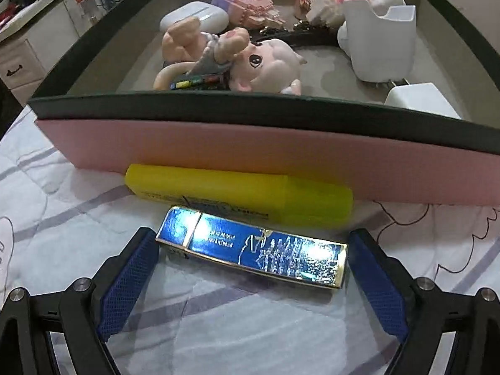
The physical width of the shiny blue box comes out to 2 cm.
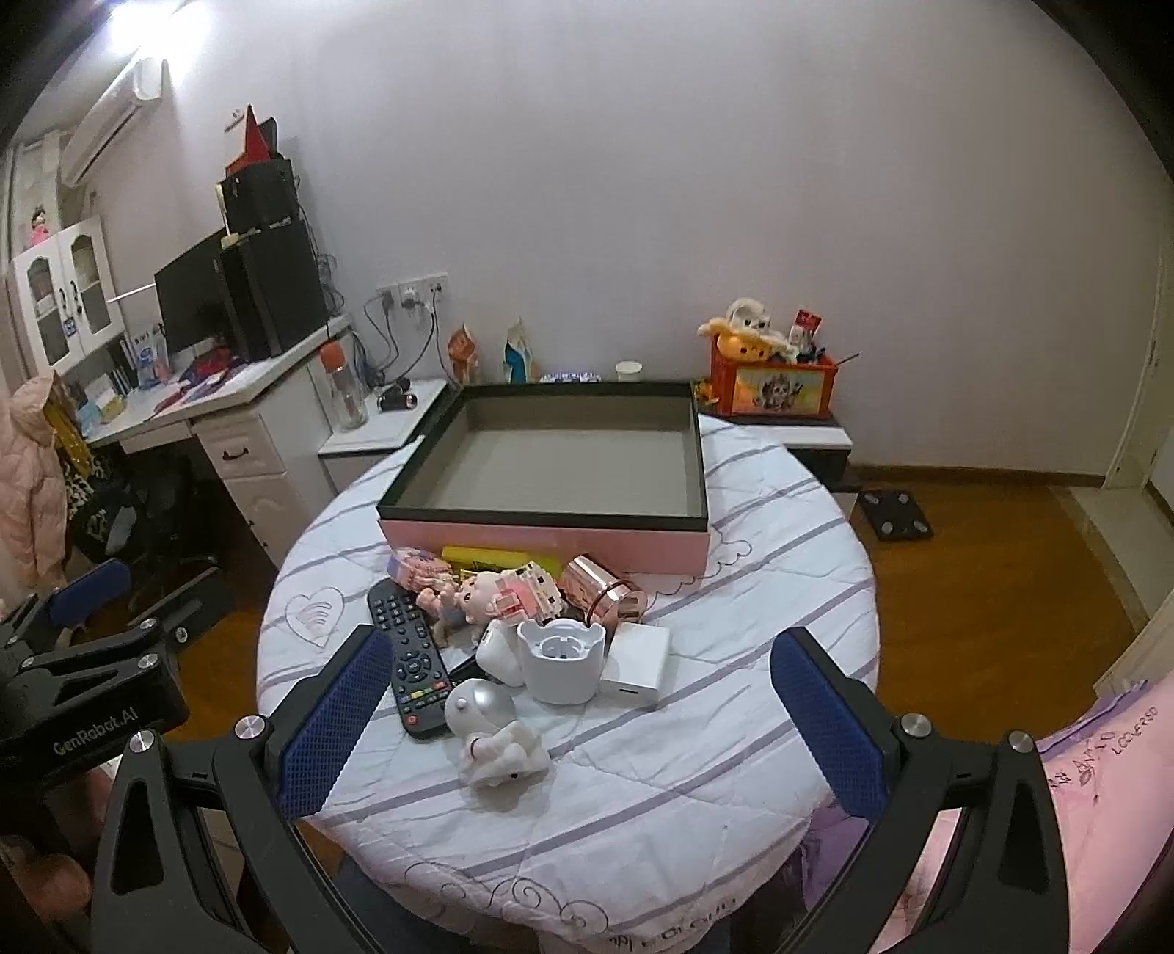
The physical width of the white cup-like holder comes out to 5 cm.
